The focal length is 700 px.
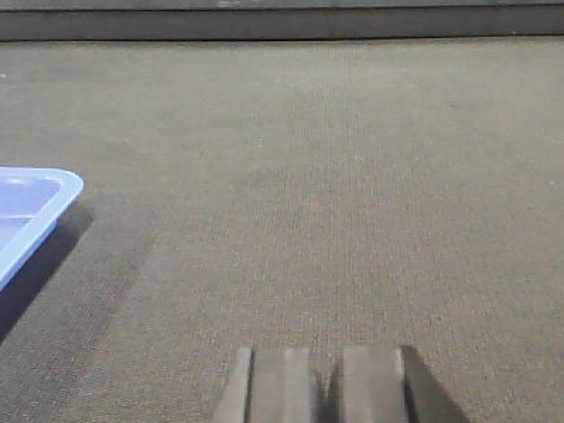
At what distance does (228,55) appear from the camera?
88.9 cm

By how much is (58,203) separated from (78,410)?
174 millimetres

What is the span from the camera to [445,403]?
0.10 meters

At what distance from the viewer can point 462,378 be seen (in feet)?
1.08

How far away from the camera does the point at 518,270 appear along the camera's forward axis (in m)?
0.40

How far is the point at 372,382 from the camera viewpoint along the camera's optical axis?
101 millimetres

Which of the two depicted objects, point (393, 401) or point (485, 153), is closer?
point (393, 401)

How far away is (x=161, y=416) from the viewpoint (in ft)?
1.05

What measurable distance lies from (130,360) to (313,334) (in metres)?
0.09

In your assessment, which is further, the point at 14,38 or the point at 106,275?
the point at 14,38

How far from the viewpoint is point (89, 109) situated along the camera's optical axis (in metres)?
0.72

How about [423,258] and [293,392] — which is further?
[423,258]

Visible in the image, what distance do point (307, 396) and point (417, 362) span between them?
2.0 cm

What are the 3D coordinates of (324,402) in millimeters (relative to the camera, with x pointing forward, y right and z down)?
(98, 6, 27)

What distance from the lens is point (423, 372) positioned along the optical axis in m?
0.10

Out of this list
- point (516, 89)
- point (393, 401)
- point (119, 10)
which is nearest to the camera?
point (393, 401)

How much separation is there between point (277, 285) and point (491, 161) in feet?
0.77

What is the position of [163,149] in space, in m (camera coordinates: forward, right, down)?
(0.612, -0.103, -0.054)

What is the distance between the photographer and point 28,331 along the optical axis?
37.1 centimetres

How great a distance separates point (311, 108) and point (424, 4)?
298 millimetres

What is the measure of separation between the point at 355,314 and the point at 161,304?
4.25 inches

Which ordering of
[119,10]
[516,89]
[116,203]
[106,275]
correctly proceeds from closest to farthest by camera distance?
[106,275], [116,203], [516,89], [119,10]

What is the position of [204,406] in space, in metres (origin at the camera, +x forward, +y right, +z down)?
(0.327, -0.036, 0.090)
